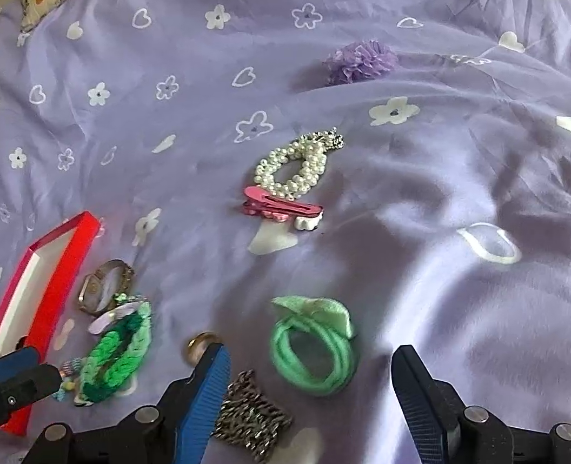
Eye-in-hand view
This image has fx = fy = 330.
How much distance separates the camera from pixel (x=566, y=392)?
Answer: Roughly 3 in from the viewpoint.
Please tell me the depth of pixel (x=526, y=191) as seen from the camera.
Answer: It's roughly 6 in from the lens.
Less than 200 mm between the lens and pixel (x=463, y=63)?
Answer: no
